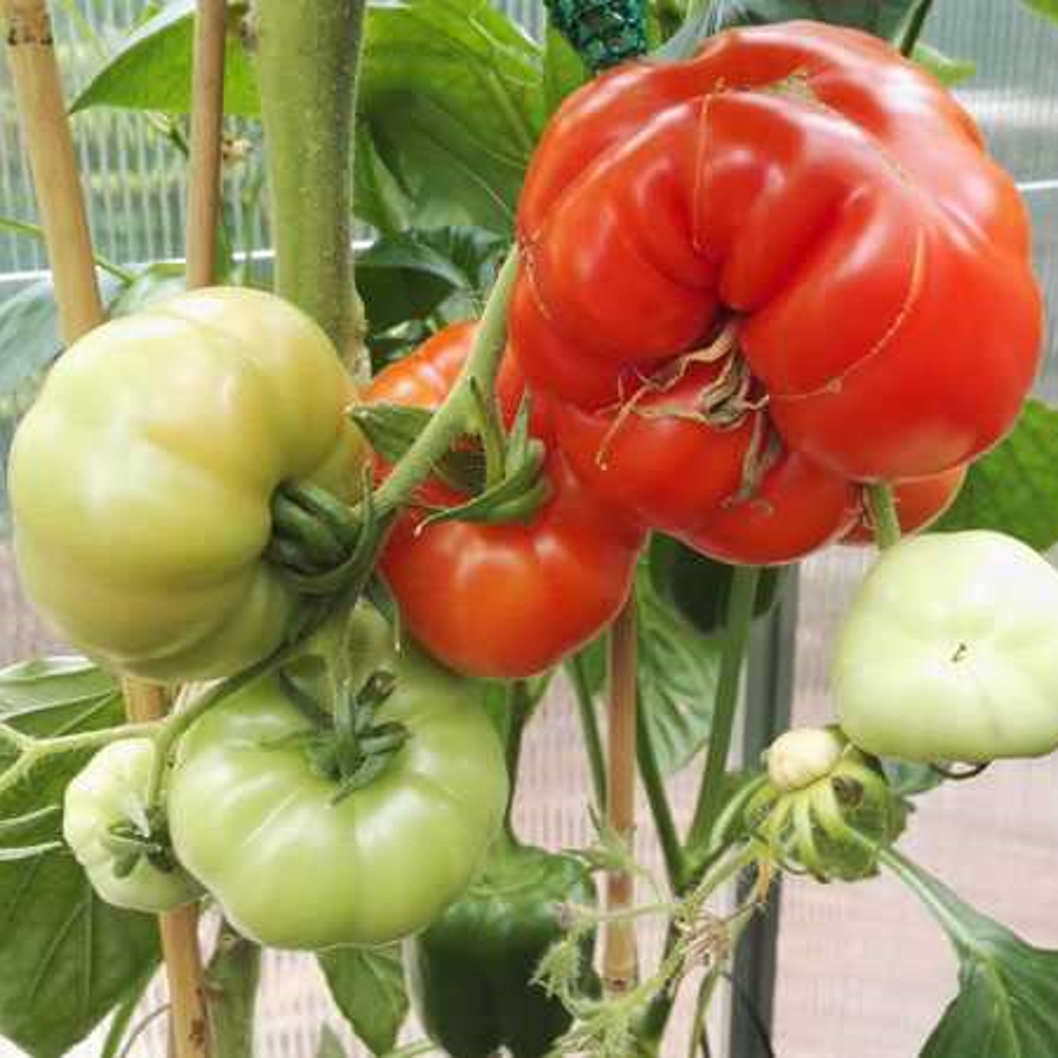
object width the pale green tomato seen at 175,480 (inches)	3.2
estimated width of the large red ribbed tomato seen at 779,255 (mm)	105
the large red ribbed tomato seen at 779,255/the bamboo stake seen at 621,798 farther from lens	bamboo stake
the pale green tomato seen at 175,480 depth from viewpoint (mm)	426
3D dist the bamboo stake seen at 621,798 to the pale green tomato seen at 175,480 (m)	0.233
